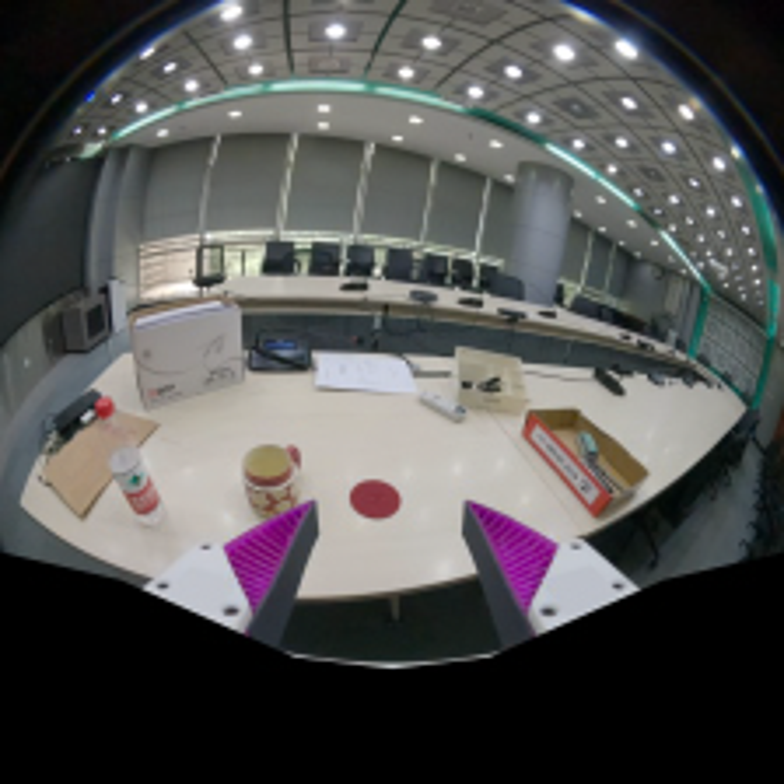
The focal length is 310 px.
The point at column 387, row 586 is 0.0 inches above the work surface.
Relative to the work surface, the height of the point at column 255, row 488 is 2.8 inches.
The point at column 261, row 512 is 0.6 inches above the work surface.
